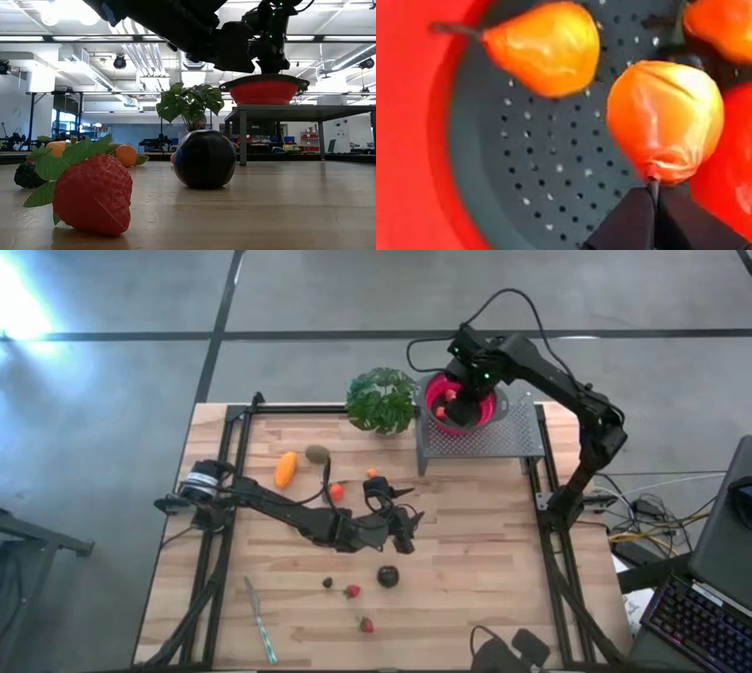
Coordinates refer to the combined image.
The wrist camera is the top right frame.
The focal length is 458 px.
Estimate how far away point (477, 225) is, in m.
0.159
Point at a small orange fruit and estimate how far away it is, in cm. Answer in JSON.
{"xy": [663, 118], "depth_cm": 10.5}
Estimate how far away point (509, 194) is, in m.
0.170
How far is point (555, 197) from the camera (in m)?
0.172
